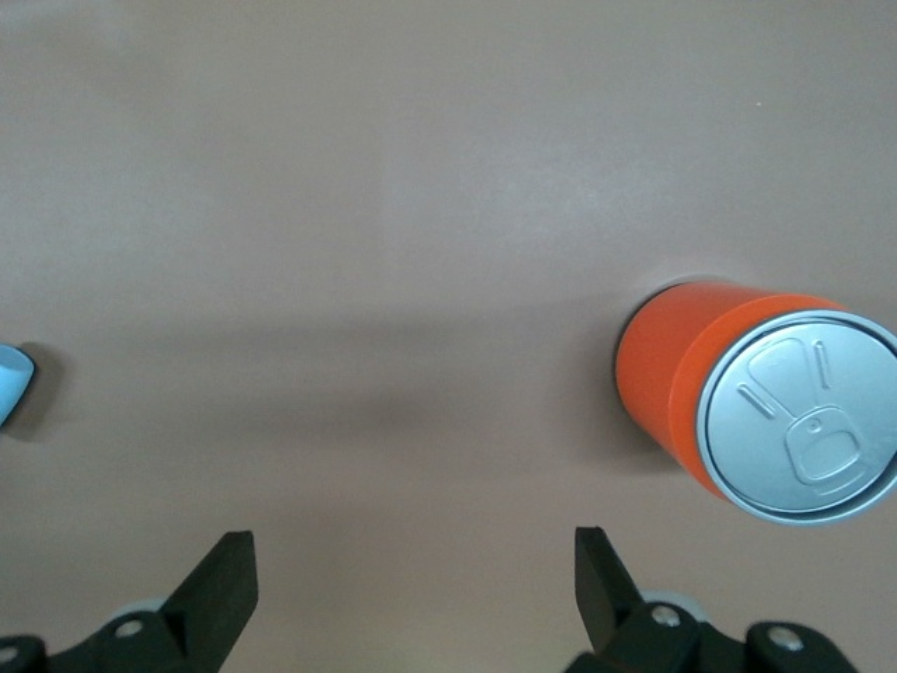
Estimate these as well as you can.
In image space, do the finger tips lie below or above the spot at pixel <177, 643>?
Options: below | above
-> above
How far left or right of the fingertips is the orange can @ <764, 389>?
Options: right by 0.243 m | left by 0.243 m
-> right by 0.243 m
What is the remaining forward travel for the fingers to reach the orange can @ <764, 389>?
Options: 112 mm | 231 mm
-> 231 mm
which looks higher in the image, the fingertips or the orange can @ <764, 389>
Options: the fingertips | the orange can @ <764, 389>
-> the orange can @ <764, 389>
